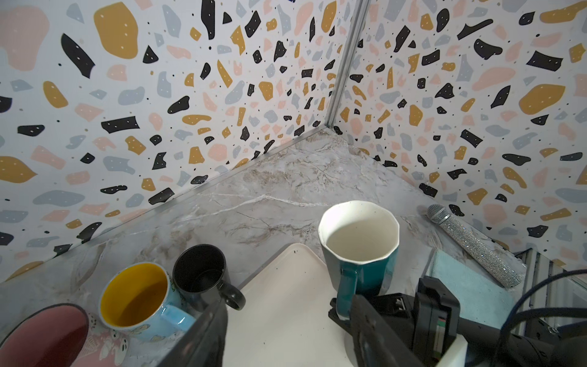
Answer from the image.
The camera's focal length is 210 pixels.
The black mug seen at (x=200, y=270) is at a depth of 39.6 centimetres.
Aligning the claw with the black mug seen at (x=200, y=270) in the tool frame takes 16.7 centimetres left and 21.3 centimetres down.
